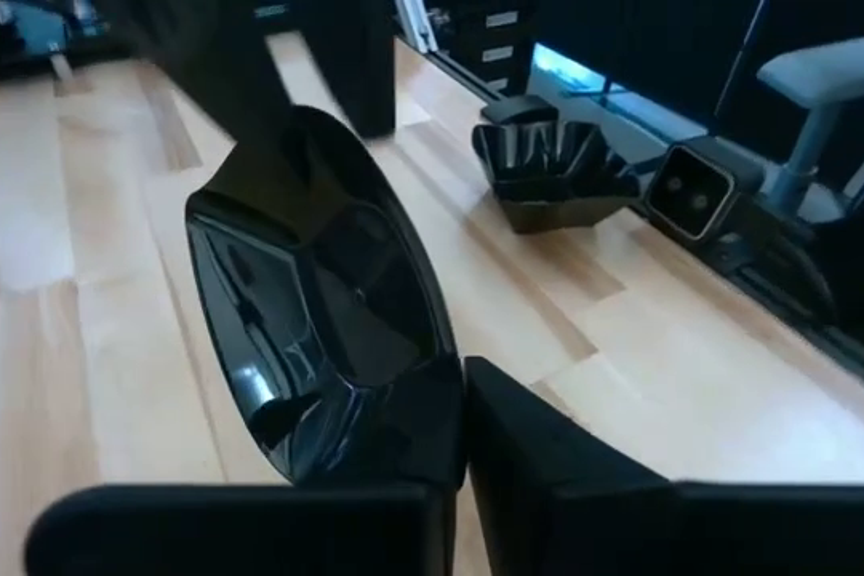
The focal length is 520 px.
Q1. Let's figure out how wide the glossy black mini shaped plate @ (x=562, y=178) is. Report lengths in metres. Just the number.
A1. 0.087

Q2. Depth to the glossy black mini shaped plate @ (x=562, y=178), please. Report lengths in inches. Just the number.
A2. 12.8

